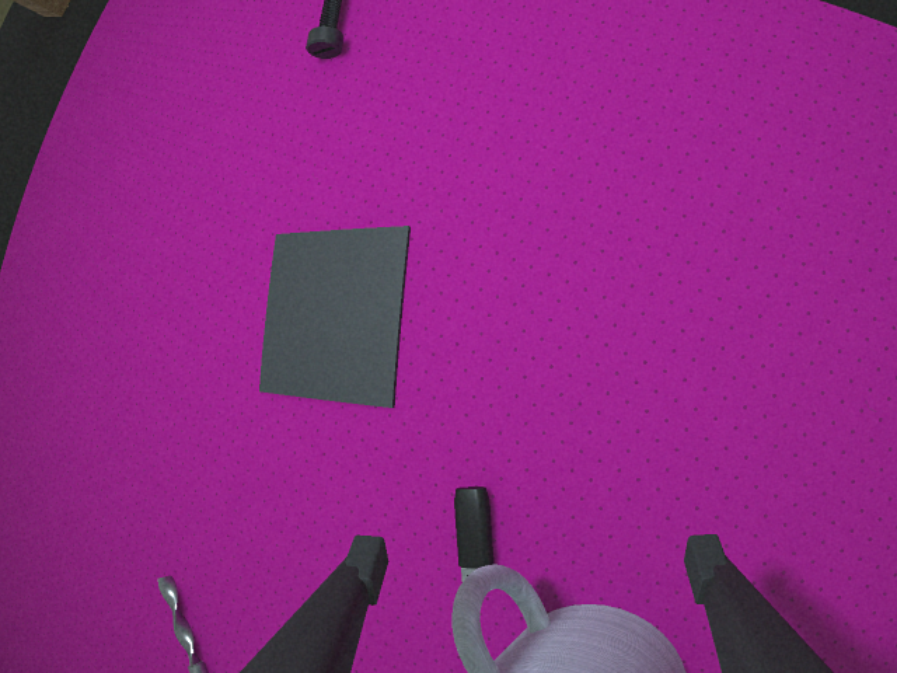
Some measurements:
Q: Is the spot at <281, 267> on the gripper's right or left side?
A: Left for the spot at <281, 267>.
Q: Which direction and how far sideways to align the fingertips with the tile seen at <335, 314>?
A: My estimate is 10.7 centimeters to the left.
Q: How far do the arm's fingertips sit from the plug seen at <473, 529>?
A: 10.8 centimeters in a straight line.
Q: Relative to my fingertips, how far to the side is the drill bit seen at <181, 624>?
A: Approximately 23.6 centimeters to the left.
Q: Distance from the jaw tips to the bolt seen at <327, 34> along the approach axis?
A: Around 23.1 centimeters forward.
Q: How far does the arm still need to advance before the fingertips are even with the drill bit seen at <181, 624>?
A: About 10.0 centimeters along the axis.
